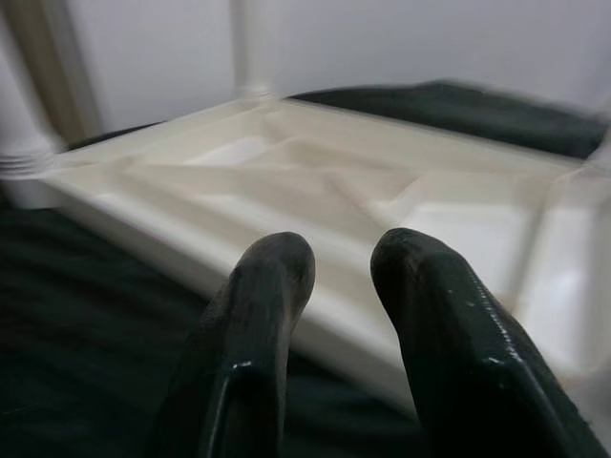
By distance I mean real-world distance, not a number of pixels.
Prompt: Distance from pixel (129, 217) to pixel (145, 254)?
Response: 0.038 meters.

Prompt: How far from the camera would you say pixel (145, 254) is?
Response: 0.284 meters.

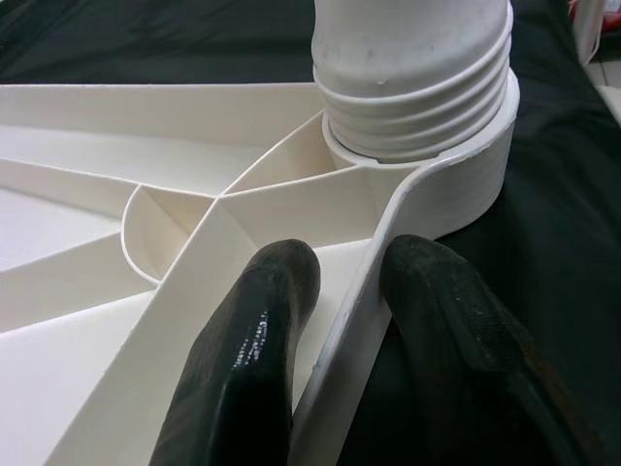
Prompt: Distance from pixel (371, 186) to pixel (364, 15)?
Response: 0.043 meters.

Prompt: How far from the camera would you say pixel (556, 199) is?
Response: 0.120 meters.

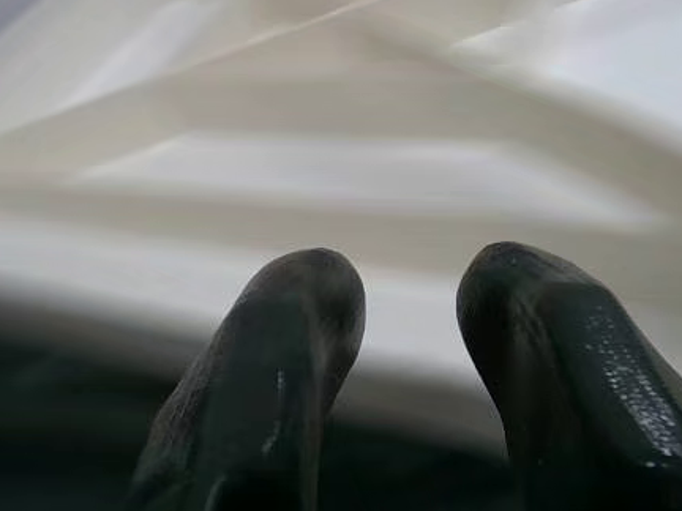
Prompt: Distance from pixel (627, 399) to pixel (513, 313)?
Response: 0.020 meters.

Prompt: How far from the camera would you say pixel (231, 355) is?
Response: 0.066 meters.

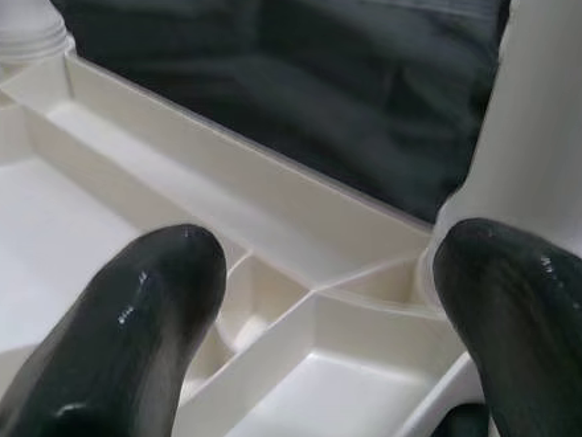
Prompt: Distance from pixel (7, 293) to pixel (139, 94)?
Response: 0.132 meters.

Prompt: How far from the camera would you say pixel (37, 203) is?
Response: 0.242 meters.

